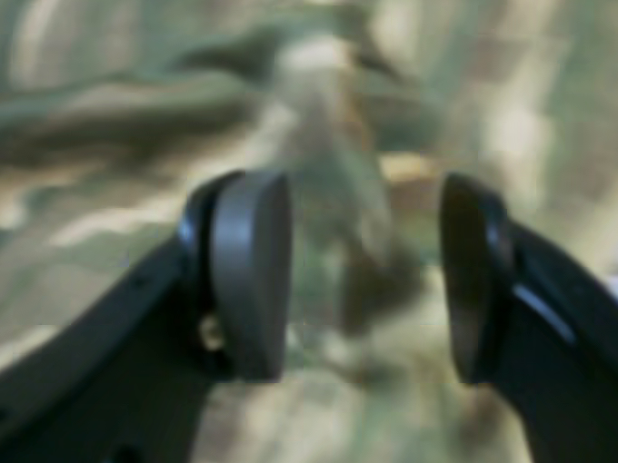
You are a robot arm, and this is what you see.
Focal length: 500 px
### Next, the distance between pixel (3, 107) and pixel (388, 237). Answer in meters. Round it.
0.15 meters

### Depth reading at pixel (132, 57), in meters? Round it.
0.19 meters

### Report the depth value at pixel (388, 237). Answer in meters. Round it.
0.18 meters

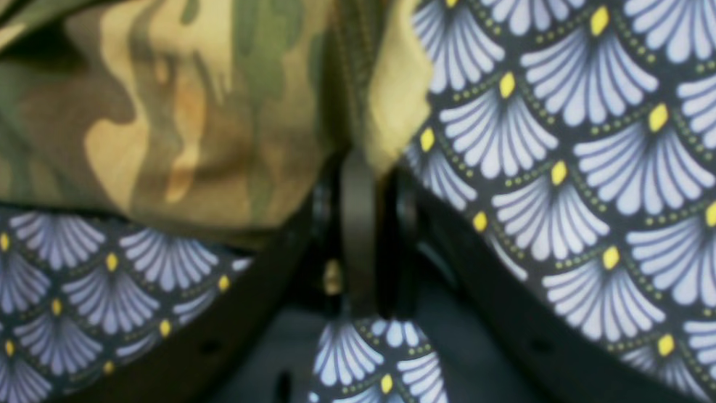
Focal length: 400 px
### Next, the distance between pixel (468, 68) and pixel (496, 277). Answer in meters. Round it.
0.06 meters

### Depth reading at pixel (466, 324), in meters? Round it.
0.07 meters

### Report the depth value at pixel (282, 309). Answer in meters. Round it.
0.07 meters

